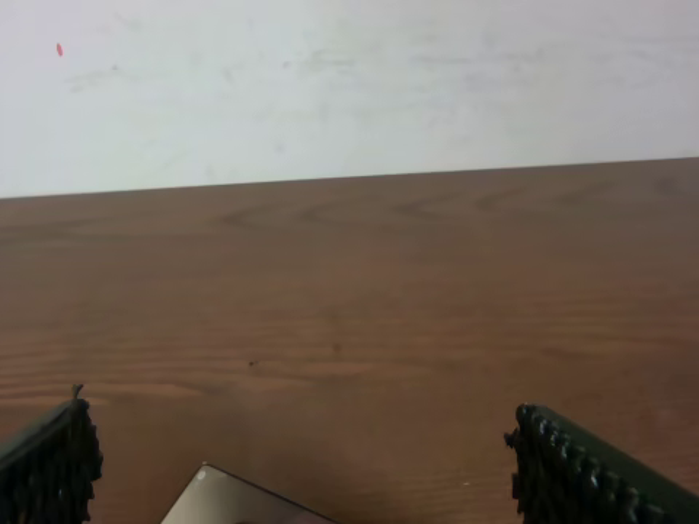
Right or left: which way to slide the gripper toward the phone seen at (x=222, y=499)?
left
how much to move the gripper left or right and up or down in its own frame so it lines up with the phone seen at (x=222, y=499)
5.0 centimetres to the left; 15.0 centimetres down
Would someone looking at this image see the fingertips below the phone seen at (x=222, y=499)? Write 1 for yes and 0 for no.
0
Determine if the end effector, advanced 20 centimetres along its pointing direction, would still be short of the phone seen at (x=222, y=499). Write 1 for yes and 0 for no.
0
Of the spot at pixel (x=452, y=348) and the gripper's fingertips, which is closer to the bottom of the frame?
the gripper's fingertips
